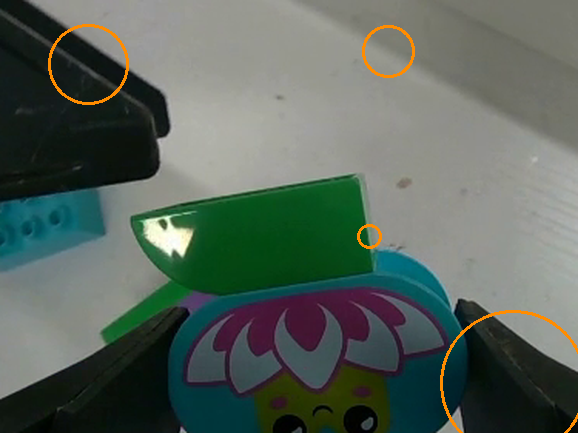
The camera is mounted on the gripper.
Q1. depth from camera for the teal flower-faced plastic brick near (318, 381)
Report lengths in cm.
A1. The camera is 11.5 centimetres from the teal flower-faced plastic brick near (318, 381).

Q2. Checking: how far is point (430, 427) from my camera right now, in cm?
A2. Approximately 11.7 centimetres.

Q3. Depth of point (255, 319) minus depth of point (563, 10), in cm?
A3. -7.0 centimetres.

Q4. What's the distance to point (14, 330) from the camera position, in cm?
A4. Roughly 30.9 centimetres from the viewpoint.

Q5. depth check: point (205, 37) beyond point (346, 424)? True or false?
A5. true

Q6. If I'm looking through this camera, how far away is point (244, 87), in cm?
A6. Roughly 28.3 centimetres.

